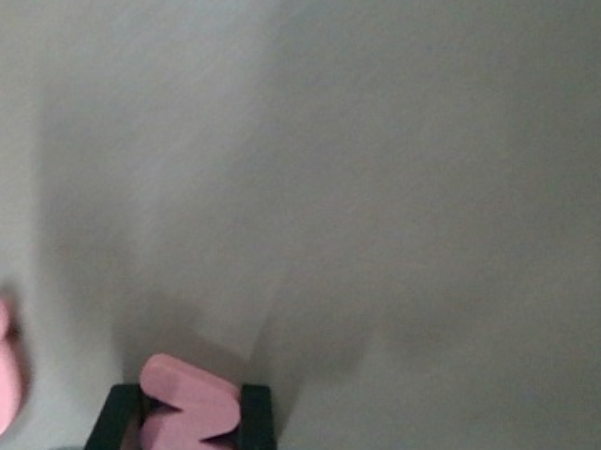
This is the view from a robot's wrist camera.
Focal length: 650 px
Prompt: Depth of the spot at pixel (499, 365) from the viewer? Answer in cm.
Response: Around 15.9 cm.

Prompt: What's the z-distance of the spot at pixel (509, 240) from the camera? Answer in cm.
Response: Around 15.7 cm.

Prompt: Depth estimate for the spot at pixel (298, 144), please. Answer in cm.
Response: Around 15.4 cm.

Prompt: Estimate the distance between the camera and the spot at pixel (191, 69). Answer in cm.
Response: Around 15.2 cm.

Prompt: Give the depth of the spot at pixel (551, 96) relative to the camera. Answer in cm.
Response: Around 15.4 cm.

Prompt: Estimate the distance between the camera and the spot at pixel (571, 2). Answer in cm.
Response: Around 15.3 cm.

Prompt: What's the range from the camera to the spot at pixel (466, 20)? Answer in cm.
Response: Around 15.3 cm.

Prompt: Please determine how far apart the spot at pixel (551, 96) and the spot at pixel (191, 69) are. Answer in cm.
Response: Around 8.4 cm.

